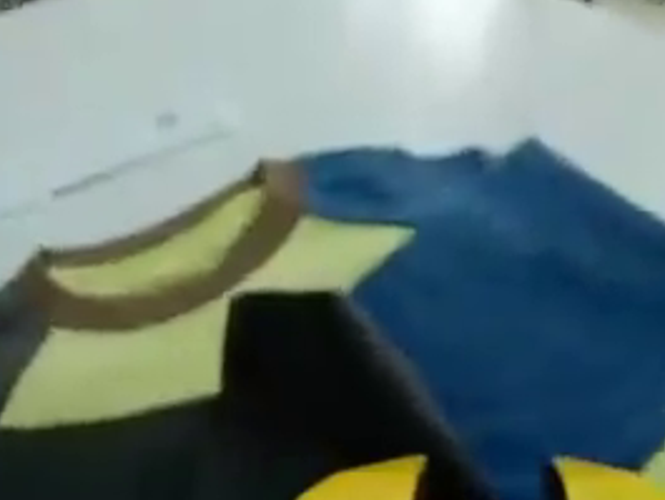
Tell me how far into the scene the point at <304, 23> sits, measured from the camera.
44.1 centimeters
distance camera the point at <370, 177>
24.6 centimeters
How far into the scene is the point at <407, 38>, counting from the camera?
40.6 centimeters
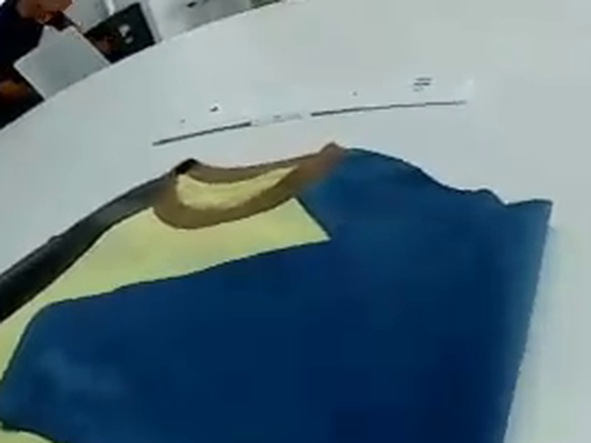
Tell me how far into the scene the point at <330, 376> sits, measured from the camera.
15.2 centimeters
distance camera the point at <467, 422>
11.9 centimeters
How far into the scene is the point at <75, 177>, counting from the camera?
47.5 centimeters
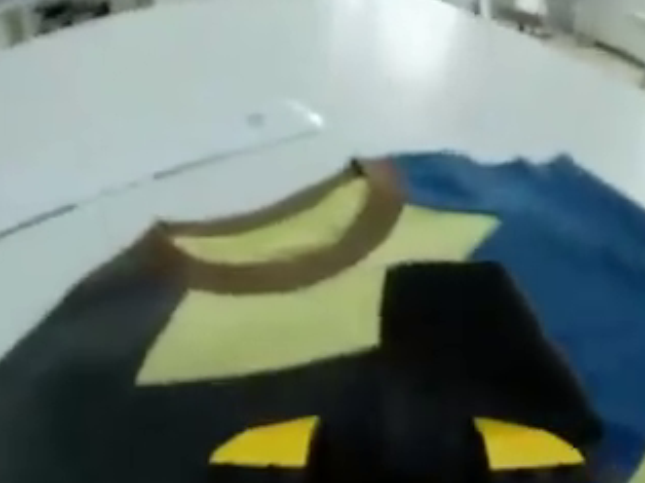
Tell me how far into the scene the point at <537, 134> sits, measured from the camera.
29.5 centimeters
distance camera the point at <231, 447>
9.8 centimeters
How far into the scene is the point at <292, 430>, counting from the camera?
10.6 centimeters
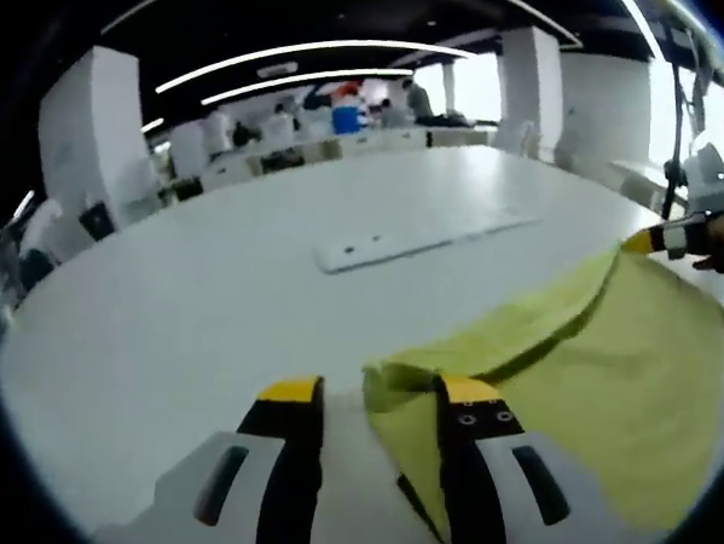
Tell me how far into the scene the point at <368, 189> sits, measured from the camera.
43.6 centimeters
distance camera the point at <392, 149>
201.4 centimeters
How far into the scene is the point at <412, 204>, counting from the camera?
34.8 centimeters
